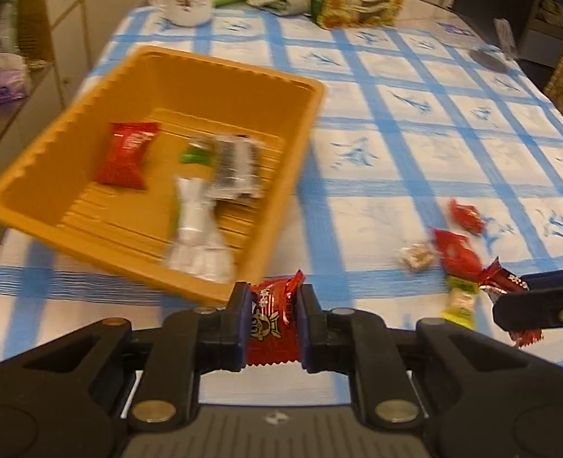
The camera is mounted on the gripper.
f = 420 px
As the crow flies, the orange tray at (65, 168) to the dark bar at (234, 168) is 151 millimetres.
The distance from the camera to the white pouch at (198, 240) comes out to 301 millimetres.
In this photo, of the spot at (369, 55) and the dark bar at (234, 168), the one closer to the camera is the dark bar at (234, 168).
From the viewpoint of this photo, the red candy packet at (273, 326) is 139 millimetres away.
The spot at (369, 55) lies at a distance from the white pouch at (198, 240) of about 465 millimetres.
